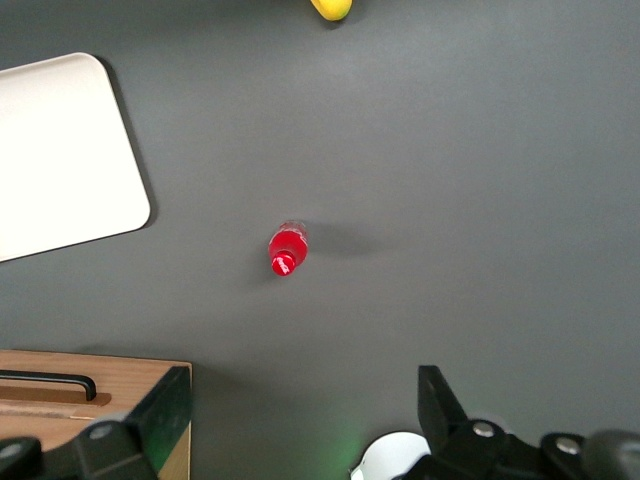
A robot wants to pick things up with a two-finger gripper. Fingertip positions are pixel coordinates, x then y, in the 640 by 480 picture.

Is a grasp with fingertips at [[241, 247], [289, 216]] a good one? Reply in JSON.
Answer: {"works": false, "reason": "misses"}

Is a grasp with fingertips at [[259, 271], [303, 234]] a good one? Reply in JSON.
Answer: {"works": true}

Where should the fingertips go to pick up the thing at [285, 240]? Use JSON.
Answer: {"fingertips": [[268, 232], [309, 275]]}

